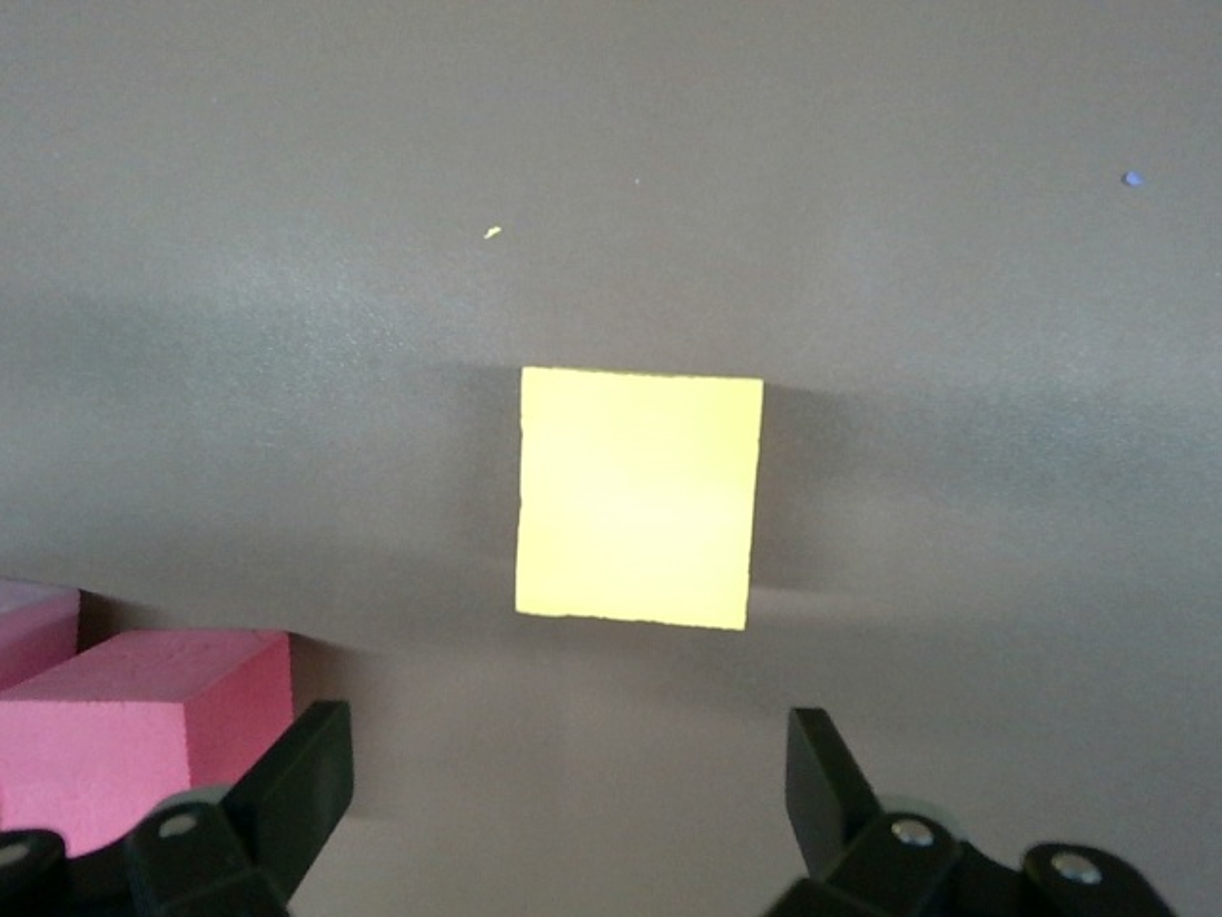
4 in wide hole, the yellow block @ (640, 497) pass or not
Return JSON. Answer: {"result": true}
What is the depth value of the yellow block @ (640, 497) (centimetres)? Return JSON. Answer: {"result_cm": 19}
